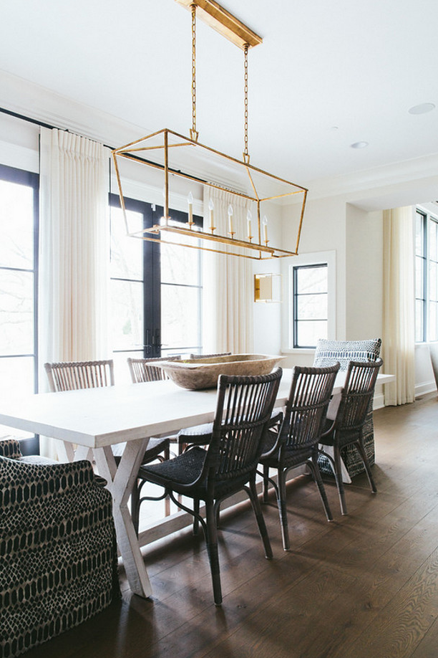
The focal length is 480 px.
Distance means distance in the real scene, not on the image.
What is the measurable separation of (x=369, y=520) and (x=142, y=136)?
3.62 meters

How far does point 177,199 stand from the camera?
4887 mm

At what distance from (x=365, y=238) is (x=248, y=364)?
4011 mm

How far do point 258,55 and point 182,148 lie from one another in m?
1.67

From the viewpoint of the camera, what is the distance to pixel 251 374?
2.92 m

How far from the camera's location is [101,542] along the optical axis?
71.1 inches

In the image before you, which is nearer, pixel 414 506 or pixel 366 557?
pixel 366 557

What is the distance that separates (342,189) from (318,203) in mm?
350

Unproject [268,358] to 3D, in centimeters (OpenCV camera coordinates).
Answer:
(33, 20, 314)

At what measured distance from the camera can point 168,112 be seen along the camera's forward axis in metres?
4.02

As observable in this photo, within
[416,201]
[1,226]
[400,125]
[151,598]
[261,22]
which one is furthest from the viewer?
[416,201]

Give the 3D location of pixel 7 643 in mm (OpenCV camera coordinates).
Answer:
(-688, 1022, 1543)

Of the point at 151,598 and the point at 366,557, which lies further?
the point at 366,557

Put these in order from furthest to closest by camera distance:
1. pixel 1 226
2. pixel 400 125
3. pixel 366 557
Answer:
pixel 400 125, pixel 1 226, pixel 366 557

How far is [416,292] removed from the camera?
781 cm

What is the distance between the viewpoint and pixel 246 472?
214 centimetres

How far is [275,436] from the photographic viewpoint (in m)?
2.75

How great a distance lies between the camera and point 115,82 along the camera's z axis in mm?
3471

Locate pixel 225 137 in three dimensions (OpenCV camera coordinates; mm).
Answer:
(64, -1806, 4553)

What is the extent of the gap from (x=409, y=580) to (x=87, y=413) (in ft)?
5.14

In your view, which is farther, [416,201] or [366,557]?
[416,201]

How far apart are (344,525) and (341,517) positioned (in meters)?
0.10

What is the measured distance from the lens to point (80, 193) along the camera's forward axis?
3861 mm
